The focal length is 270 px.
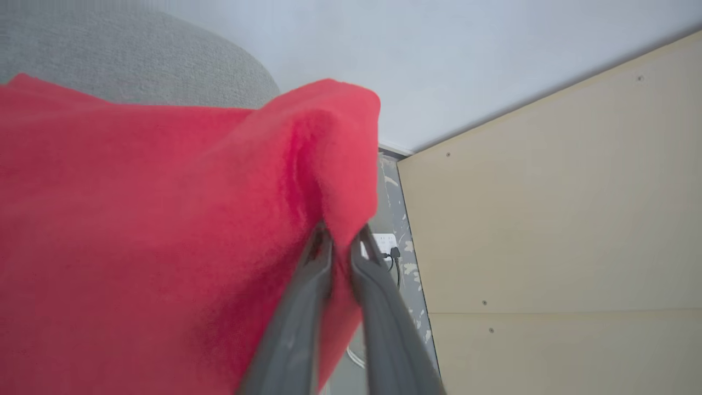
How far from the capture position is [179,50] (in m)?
0.199

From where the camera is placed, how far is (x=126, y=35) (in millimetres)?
169

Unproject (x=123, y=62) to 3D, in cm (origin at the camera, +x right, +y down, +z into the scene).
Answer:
(-14.4, -8.5, 16.6)

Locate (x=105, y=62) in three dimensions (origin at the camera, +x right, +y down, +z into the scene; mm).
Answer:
(-149, -81, 158)

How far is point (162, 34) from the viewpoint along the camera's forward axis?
0.190 metres

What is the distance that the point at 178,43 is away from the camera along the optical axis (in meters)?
0.200

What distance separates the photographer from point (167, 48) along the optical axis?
0.628 feet

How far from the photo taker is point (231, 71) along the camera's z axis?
0.783 ft

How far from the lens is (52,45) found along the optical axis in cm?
13.7

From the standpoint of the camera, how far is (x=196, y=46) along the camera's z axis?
0.696ft

